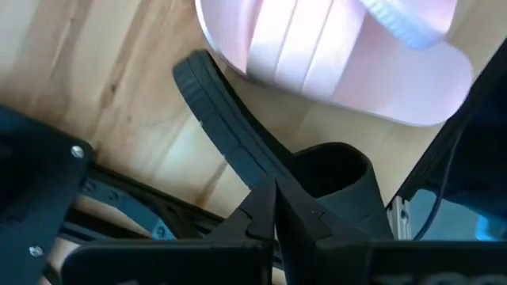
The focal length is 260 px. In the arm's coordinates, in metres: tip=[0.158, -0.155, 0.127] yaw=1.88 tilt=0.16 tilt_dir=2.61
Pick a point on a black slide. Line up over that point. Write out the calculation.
Black slide: pixel (238, 134)
Going straight down, the gripper lands at: (248, 127)
Error right in the picture ≈ -0.015 m
Error up in the picture ≈ 0.011 m (measured in the arm's xy plane; from this camera angle, the point appears below the landing spot)
Picture right, in the arm's axes = (cos(yaw), sin(yaw)) = (cos(1.88), sin(1.88)) = (-0.304, 0.953)
Picture up, in the arm's axes = (-sin(yaw), cos(yaw)) = (-0.953, -0.304)
Move = error right × picture right + error up × picture up = -0.015 × (-0.304, 0.953) + 0.011 × (-0.953, -0.304) = (-0.006, -0.018) m
Target = tip + move = (0.158, -0.155) + (-0.006, -0.018) = (0.152, -0.173) m
Length of the move = √((-0.006)² + (-0.018)²) = 0.019 m
Already lined up (within 0.02 m)? 0.019 < 0.02, so yes
